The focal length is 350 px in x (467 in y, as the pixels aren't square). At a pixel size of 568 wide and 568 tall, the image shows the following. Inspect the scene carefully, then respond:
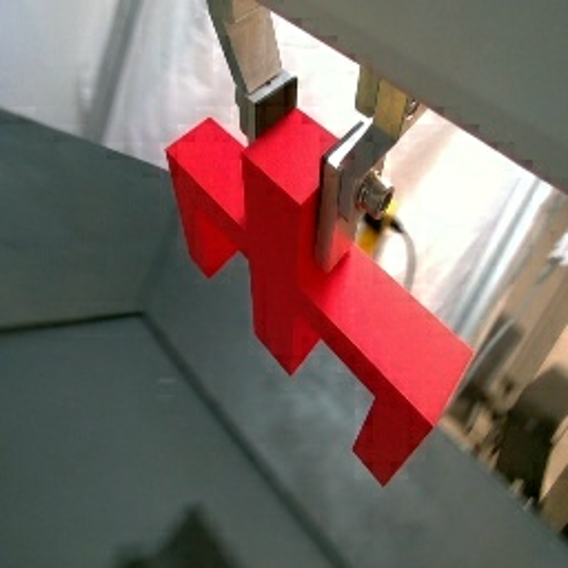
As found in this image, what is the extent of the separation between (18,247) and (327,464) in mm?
447

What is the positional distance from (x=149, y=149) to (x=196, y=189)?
881 mm

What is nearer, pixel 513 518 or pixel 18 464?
pixel 18 464

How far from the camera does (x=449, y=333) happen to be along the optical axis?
13.4 centimetres

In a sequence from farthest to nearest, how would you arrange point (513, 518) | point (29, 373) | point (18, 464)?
point (513, 518) → point (29, 373) → point (18, 464)

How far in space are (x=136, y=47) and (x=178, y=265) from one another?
0.614 m

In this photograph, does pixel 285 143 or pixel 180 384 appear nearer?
pixel 285 143

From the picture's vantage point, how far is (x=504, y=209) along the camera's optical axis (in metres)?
0.746

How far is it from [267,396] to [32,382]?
0.949 feet

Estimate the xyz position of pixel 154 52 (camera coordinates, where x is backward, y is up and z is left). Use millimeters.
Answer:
(-943, 481, 337)

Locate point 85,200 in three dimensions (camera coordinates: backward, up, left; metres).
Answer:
(-0.511, 0.095, 0.284)

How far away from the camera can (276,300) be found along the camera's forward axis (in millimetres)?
158

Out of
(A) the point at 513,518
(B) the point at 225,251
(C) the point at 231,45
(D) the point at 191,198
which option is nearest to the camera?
(C) the point at 231,45

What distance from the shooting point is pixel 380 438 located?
14.8cm

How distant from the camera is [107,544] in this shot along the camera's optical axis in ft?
1.002

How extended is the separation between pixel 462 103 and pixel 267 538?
1.382ft

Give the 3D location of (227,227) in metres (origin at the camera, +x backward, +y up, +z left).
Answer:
(-0.167, 0.021, 0.024)

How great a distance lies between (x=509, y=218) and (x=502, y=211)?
17mm

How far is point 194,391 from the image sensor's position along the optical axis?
513 mm

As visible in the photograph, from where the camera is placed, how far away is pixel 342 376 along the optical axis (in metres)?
0.518

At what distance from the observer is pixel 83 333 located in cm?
48.4

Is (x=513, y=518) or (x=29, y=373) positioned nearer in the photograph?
(x=29, y=373)

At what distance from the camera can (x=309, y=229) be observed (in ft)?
0.418
